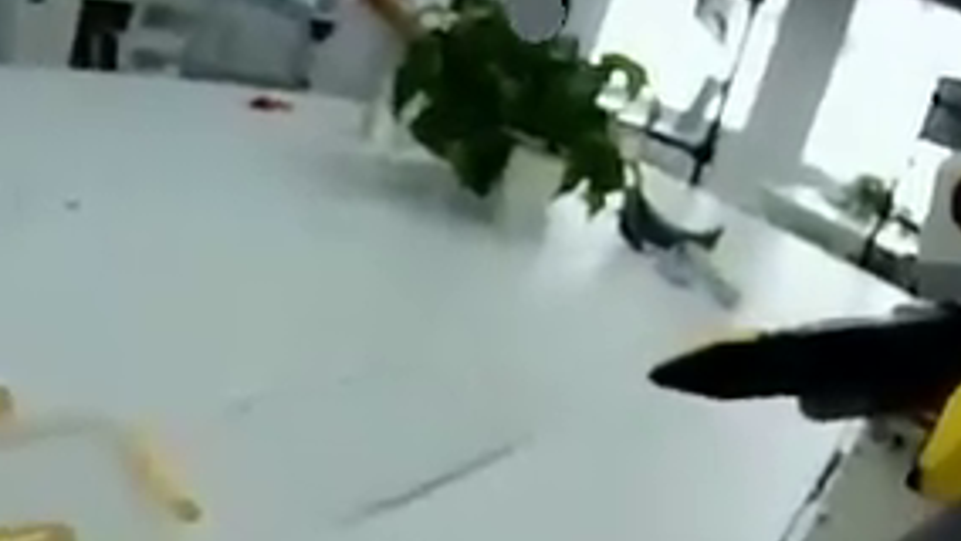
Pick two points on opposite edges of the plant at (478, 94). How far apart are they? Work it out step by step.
Real span ≈ 31.3 cm
Opposite edges: (402, 61), (619, 155)
Apparent span = sqrt((619 - 402)^2 + (155 - 61)^2) = 236 px
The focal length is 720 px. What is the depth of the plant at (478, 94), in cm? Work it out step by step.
Depth = focal length * real span / apparent span = 720 * 31.3 / 236 = 95.5 cm
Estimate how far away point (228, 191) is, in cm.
75.4
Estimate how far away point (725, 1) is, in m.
2.26
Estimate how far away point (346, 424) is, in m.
0.43
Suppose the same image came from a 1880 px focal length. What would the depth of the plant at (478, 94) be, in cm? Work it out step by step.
Depth = focal length * real span / apparent span = 1880 * 31.3 / 236 = 249.3 cm
